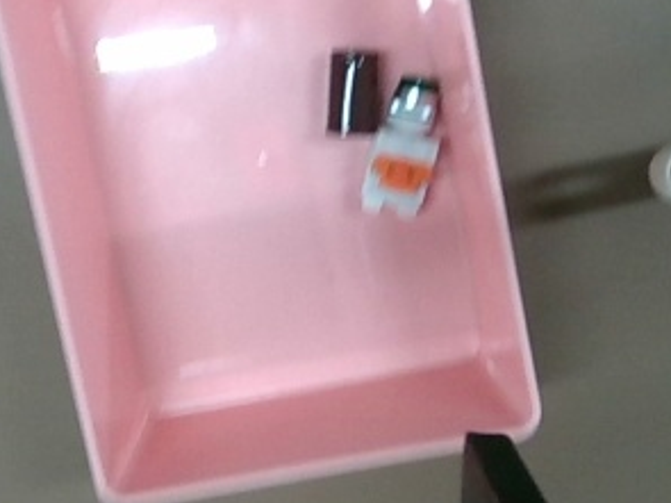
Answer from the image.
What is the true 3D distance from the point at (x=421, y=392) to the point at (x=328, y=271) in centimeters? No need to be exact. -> 9 cm
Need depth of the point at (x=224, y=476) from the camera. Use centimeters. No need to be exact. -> 48 cm
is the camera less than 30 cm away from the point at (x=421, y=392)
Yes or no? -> no
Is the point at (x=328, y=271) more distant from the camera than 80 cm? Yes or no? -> no
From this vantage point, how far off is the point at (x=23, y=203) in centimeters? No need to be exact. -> 54 cm
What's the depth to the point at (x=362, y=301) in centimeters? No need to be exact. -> 57 cm
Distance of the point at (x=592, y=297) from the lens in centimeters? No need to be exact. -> 58 cm
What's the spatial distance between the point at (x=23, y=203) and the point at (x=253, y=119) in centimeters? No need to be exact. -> 15 cm
